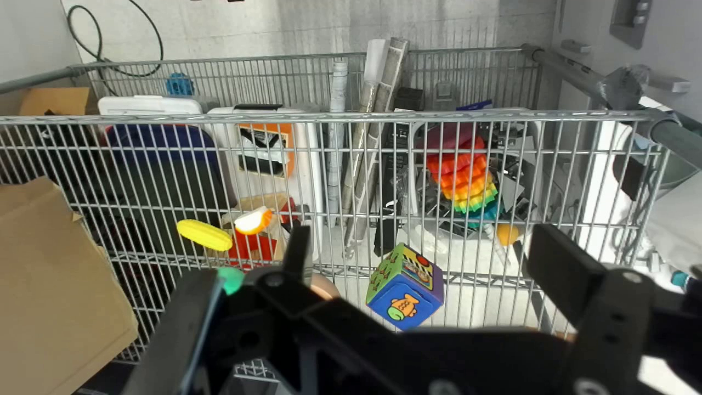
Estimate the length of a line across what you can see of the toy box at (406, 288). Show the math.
True span ≈ 9.7 cm
Opposite edges: (376, 268), (435, 309)
Apparent span = √((435 − 376)² + (309 − 268)²) = 72 px
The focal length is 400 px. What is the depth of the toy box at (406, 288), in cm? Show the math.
Distance from the camera = focal length × true span ÷ apparent span = 400 × 9.7 ÷ 72 = 53.9 cm
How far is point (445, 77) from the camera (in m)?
1.129
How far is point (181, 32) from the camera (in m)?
1.277
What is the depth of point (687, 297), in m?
0.111
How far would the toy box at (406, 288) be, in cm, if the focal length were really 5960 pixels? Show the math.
Distance from the camera = focal length × true span ÷ apparent span = 5960 × 9.7 ÷ 72 = 802.9 cm
